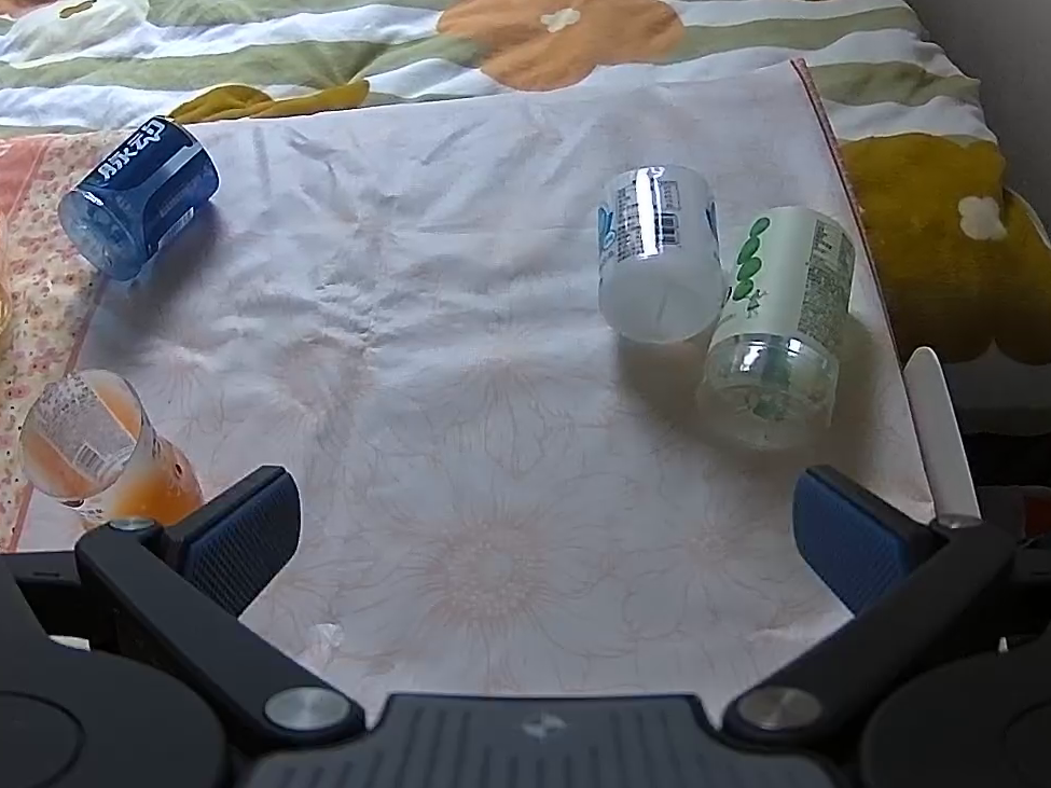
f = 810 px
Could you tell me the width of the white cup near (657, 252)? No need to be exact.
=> ~6 cm
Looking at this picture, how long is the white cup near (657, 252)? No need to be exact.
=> ~9 cm
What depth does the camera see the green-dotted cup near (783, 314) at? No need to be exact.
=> ~34 cm
